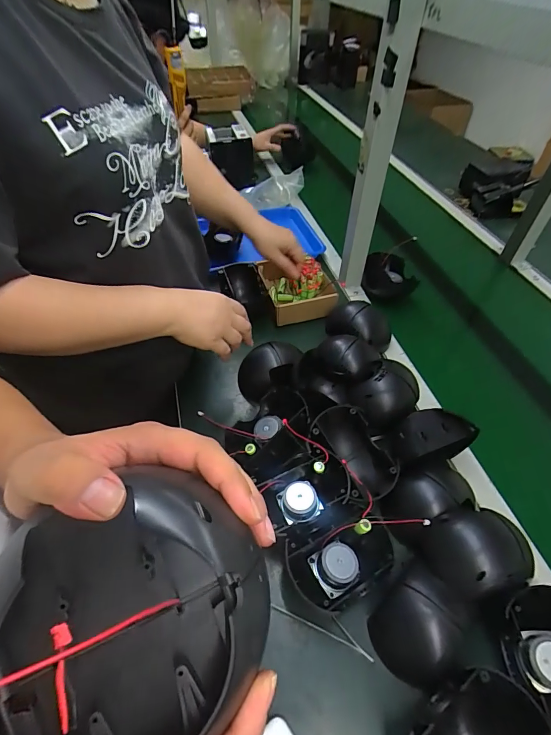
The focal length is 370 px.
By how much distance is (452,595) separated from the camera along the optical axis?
1.325 feet

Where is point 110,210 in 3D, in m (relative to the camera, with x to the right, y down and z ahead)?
(-0.176, -0.167, 0.392)

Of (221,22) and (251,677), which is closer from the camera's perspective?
(251,677)

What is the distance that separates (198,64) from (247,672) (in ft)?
5.233

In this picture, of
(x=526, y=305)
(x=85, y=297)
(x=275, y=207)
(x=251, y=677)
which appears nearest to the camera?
(x=251, y=677)

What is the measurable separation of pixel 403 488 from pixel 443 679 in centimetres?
19.7

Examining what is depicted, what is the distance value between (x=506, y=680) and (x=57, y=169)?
2.104ft

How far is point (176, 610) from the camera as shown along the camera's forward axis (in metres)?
0.167

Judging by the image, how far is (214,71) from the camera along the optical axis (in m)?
1.310

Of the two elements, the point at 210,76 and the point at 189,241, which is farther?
the point at 210,76

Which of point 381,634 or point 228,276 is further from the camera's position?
point 228,276

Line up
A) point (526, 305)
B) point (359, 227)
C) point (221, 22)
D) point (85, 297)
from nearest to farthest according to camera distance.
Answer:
point (85, 297) → point (359, 227) → point (526, 305) → point (221, 22)

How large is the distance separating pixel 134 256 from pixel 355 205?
0.471 metres

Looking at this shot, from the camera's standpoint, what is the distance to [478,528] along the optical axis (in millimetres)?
431

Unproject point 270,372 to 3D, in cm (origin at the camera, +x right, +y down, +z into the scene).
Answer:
(-0.9, 0.9, 61.1)

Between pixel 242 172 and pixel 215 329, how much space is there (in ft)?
2.573

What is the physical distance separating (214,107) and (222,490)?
1.579 m

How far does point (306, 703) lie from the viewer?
38.7 centimetres

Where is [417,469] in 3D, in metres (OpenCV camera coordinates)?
(0.192, 0.139, 0.497)

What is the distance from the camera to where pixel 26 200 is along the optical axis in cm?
35.2

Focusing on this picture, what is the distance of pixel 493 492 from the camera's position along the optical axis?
0.530m

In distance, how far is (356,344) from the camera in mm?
642

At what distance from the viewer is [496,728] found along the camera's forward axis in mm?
352
